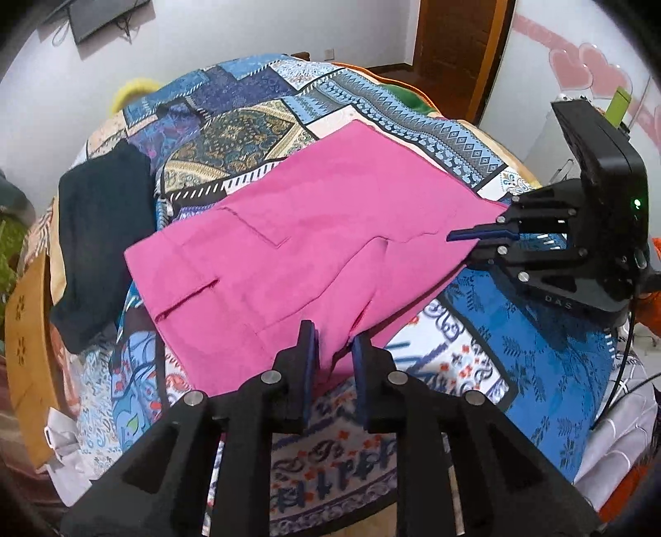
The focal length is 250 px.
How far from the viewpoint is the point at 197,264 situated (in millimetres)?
163

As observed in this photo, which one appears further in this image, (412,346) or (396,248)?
(396,248)

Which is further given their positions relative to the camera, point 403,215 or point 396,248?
point 403,215

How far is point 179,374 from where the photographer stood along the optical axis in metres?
0.120

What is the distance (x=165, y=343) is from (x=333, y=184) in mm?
197

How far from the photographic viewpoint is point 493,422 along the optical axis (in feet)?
0.173

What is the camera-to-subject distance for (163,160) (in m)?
0.345

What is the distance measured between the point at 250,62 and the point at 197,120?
0.767 feet

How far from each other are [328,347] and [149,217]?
10.38 inches

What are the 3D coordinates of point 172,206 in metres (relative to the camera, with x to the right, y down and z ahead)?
(-0.198, -0.074, 0.264)

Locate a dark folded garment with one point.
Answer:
(98, 235)

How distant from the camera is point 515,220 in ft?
0.504

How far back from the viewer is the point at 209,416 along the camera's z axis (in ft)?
0.203

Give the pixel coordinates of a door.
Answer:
[459, 37]

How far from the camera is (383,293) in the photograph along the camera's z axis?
0.137 meters

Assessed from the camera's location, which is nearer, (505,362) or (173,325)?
(505,362)

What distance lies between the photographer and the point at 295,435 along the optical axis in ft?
0.300

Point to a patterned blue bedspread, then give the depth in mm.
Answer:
[537,338], 120 mm

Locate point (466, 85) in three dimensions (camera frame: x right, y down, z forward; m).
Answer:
(1.028, -1.372, 1.364)

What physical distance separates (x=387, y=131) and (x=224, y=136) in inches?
9.83
